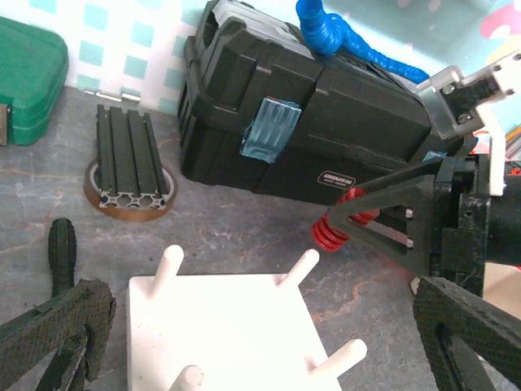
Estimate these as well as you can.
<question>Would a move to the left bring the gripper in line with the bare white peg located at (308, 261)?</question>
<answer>No</answer>
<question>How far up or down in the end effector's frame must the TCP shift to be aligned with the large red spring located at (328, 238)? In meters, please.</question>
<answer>Down by 0.076 metres</answer>
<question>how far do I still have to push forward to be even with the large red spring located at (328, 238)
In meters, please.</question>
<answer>0.159 metres</answer>
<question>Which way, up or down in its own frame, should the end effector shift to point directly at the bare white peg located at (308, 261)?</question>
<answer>Down</answer>
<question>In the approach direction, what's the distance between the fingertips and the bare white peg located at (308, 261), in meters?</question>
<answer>0.157 metres</answer>
